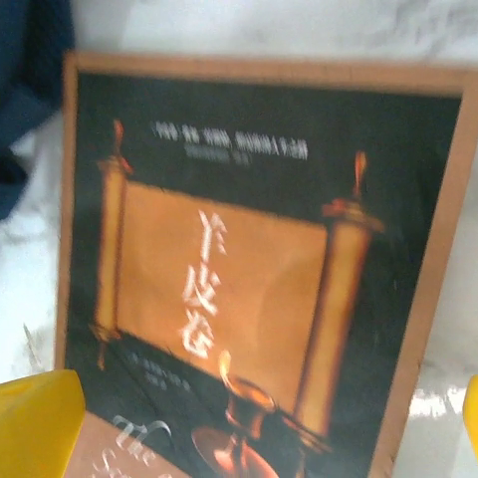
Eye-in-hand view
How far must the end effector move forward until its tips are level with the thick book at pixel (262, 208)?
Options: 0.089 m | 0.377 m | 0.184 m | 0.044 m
0.044 m

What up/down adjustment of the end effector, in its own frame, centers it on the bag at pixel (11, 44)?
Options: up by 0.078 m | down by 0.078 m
up by 0.078 m

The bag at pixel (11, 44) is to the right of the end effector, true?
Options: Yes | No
No

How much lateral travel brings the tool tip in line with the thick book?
Left by 0.004 m.

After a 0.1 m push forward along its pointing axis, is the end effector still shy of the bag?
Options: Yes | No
No

